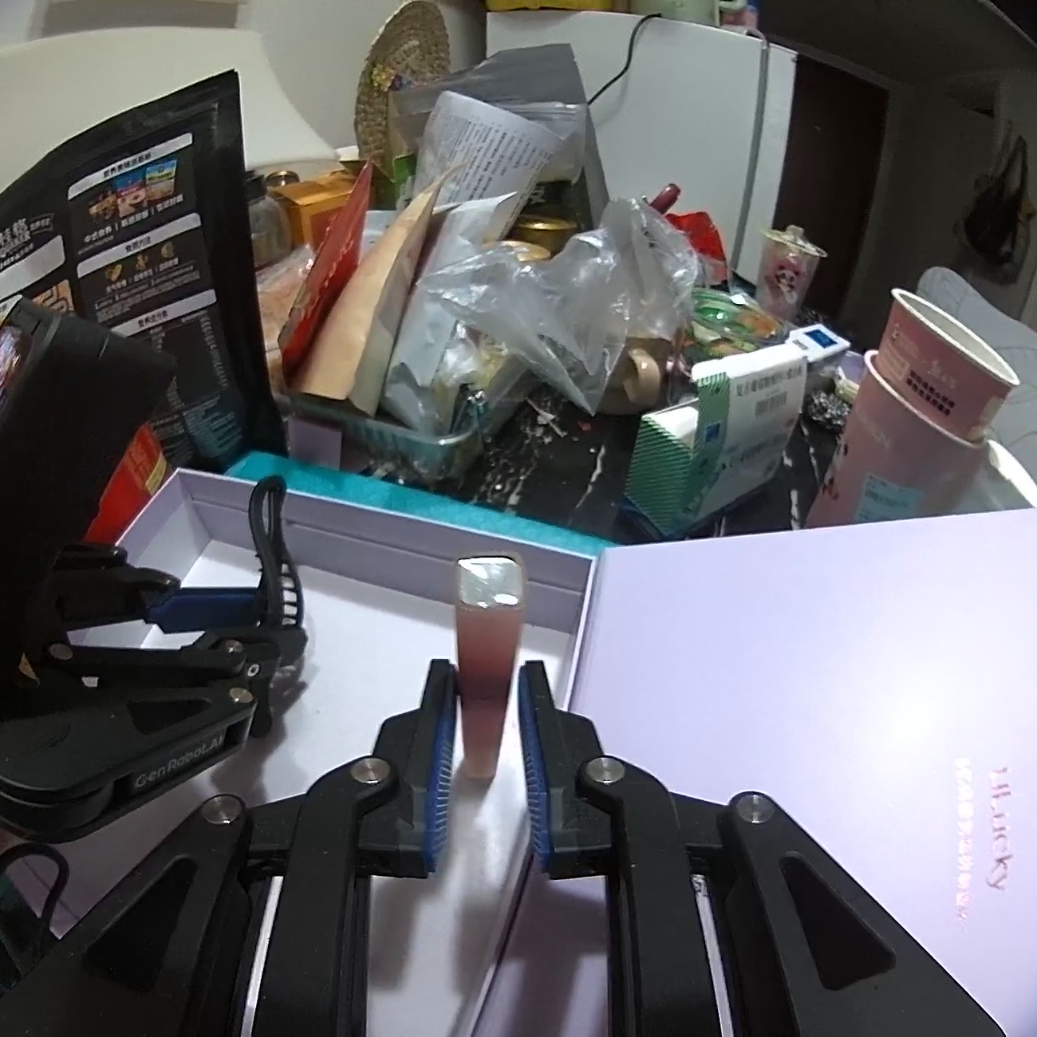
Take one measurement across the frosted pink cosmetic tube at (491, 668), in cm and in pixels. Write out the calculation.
Real size ≈ 1.2 cm
Edges: (458, 668), (514, 668)
Size in the image = 514 − 458 = 56 px
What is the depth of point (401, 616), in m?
0.233
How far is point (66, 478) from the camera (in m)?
0.061
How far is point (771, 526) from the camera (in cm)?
29.4
